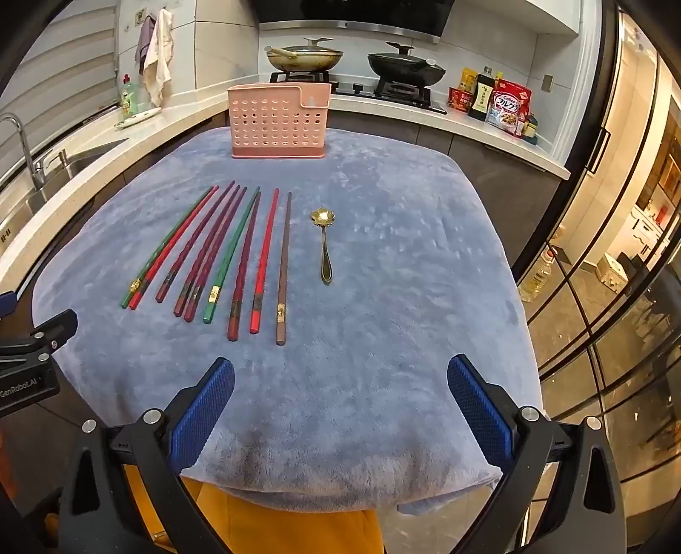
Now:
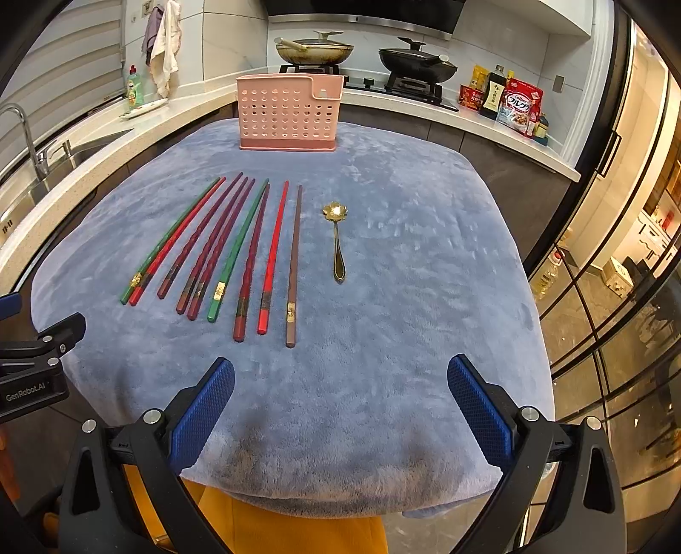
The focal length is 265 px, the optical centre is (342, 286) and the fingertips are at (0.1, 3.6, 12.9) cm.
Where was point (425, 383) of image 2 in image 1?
[409, 378]
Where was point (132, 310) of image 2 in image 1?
[133, 314]
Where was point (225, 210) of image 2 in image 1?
[219, 218]
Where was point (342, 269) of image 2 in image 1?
[329, 272]
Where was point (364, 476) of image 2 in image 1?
[352, 465]
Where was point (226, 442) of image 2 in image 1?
[221, 435]
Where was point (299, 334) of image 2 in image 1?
[289, 333]
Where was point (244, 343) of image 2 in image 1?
[237, 342]
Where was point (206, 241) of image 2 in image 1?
[200, 248]
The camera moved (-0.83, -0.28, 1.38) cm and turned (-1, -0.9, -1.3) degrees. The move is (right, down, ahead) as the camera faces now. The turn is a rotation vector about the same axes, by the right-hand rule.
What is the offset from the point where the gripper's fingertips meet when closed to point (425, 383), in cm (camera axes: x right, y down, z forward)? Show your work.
Match in image 1: (409, 378)
Lens distortion: too large to triangulate
Depth by eye ≈ 19.3 cm
Right of the camera ≈ 6.6 cm
Down from the camera ≈ 7.7 cm
From the fingertips = (right, down, depth) − fingertips = (6.6, 7.7, 19.3) − (0.1, 3.6, 12.9) = (6.5, 4.1, 6.4) cm
Would closing now pinch that exact spot? no
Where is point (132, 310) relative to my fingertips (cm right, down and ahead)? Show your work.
Match in image 1: (133, 314)
Lens distortion: too large to triangulate
Depth by eye ≈ 19.8 cm
Right of the camera ≈ -20.6 cm
Down from the camera ≈ 2.3 cm
From the fingertips = (right, down, depth) − fingertips = (-20.6, 2.3, 19.8) − (0.1, 3.6, 12.9) = (-20.7, -1.3, 6.9) cm
Would closing now pinch that exact spot? no
